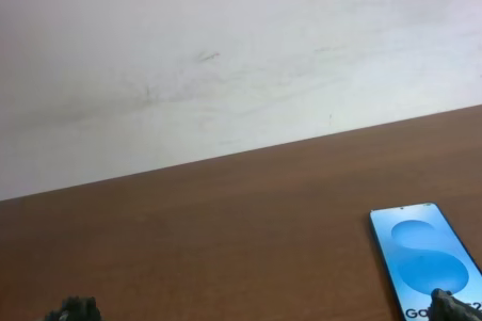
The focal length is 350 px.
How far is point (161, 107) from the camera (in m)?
0.585
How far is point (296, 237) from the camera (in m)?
0.394
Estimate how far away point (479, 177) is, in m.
0.426
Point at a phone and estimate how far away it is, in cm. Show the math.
Pixel: (429, 262)
Endpoints: (391, 282), (470, 255)
Apparent size = √((470 − 391)² + (282 − 255)²) = 83 px
Physical size ≈ 7.7 cm
Distance from the camera = focal length × physical size ÷ apparent size = 350 × 7.7 ÷ 83 = 32.5 cm
